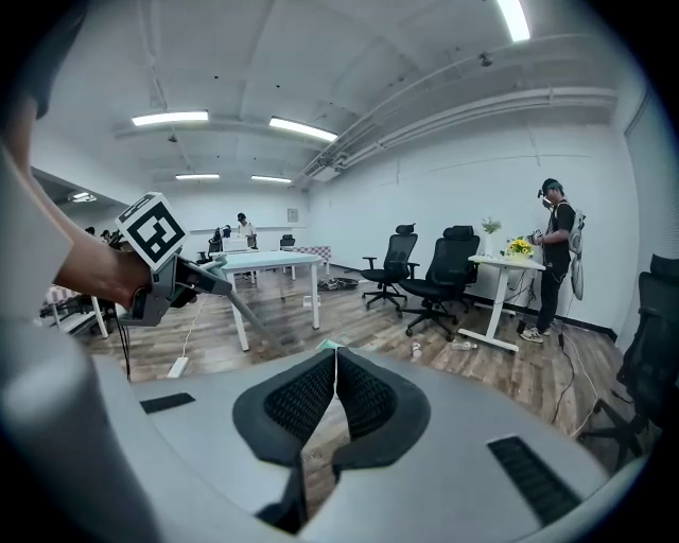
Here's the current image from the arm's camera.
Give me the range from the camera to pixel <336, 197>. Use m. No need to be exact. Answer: 4.73 meters or so.
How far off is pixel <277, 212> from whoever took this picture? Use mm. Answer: Its depth is about 5641 millimeters.
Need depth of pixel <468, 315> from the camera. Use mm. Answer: 1614 millimeters, roughly.
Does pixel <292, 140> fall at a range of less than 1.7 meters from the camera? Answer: Nope.
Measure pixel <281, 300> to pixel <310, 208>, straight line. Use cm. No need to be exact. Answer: approx 489 centimeters
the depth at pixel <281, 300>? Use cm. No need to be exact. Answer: Somewhere near 237 centimeters.
